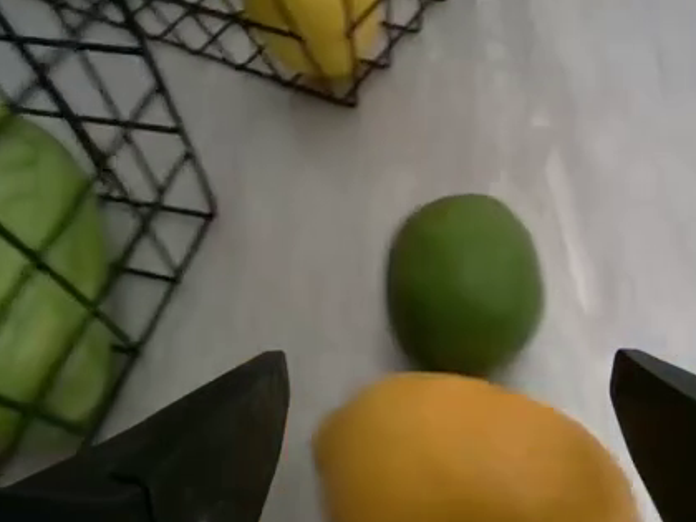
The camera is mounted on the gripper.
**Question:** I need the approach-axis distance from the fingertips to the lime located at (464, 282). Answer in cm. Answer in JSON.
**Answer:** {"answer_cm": 3.0}

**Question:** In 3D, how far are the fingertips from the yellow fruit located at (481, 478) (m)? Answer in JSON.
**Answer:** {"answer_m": 0.020}

